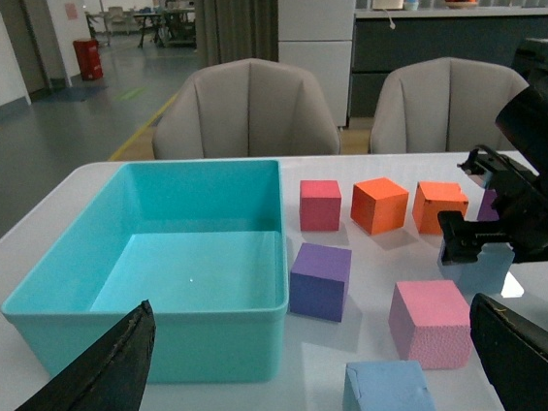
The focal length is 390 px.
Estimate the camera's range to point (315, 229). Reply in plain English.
Somewhere near 23.4 inches.
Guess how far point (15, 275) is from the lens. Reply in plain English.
The camera is 20.4 inches from point (15, 275).
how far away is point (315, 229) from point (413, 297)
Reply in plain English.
The distance is about 9.4 inches.
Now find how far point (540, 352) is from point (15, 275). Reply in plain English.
About 23.8 inches.
